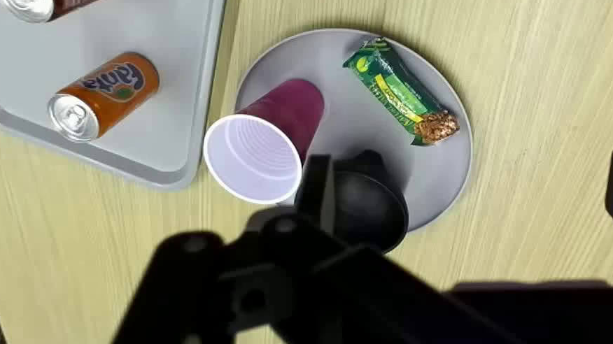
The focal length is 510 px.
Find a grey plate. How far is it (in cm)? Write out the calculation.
Pixel: (427, 168)
Opposite edges: (275, 45), (467, 179)
Size in the image = sqrt((467 - 275)^2 + (179 - 45)^2) = 234 px
Physical size ≈ 24.6 cm
Depth = focal length * physical size / size in the image = 510 * 24.6 / 234 = 53.6 cm
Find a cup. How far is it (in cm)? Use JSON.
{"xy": [256, 143], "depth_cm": 48.5}
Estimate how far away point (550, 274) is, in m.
0.606
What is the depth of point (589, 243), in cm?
57.4
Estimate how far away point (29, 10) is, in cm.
44.0
